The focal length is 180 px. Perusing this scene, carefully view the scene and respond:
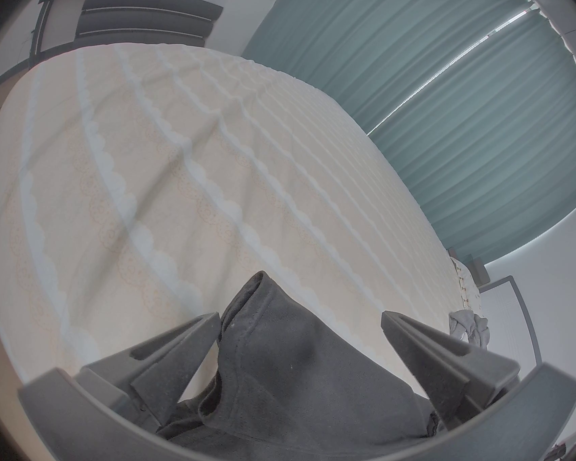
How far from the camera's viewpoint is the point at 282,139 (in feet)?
0.94

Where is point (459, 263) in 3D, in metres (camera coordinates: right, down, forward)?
(1.372, 0.271, 1.022)

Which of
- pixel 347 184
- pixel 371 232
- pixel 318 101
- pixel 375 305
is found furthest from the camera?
pixel 318 101

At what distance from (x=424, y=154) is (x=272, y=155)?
1490mm

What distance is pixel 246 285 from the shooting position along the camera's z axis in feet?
0.46

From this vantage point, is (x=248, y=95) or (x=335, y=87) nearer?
(x=248, y=95)

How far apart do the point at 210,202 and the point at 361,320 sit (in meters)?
0.22

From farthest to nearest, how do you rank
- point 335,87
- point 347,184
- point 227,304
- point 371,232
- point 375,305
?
1. point 335,87
2. point 347,184
3. point 371,232
4. point 375,305
5. point 227,304

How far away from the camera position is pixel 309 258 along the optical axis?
0.646 ft

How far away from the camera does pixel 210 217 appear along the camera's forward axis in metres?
0.15

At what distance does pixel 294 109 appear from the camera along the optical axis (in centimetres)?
40.3

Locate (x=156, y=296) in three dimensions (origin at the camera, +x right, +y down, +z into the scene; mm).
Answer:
(-89, 44, 100)

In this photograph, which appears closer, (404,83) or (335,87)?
(404,83)

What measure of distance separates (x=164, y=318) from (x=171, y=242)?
2.20 inches

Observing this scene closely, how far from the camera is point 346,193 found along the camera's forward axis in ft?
1.08

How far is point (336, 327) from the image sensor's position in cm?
17.3

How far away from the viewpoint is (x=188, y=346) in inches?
2.48

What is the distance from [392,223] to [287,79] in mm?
640

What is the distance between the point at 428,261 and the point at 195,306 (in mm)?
709

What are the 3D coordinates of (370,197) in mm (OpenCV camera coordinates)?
(202, -81, 403)

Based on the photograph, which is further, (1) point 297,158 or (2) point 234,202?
(1) point 297,158

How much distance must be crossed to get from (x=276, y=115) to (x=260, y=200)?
0.793 ft

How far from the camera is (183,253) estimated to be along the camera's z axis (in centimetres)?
12.4
